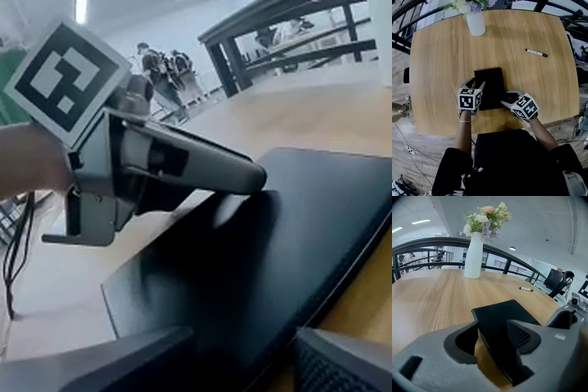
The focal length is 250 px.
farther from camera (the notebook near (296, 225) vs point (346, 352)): The notebook near (296, 225)
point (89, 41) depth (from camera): 139 mm
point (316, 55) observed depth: 693 mm
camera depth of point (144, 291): 147 mm
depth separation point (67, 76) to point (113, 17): 4094 mm
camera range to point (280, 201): 144 mm
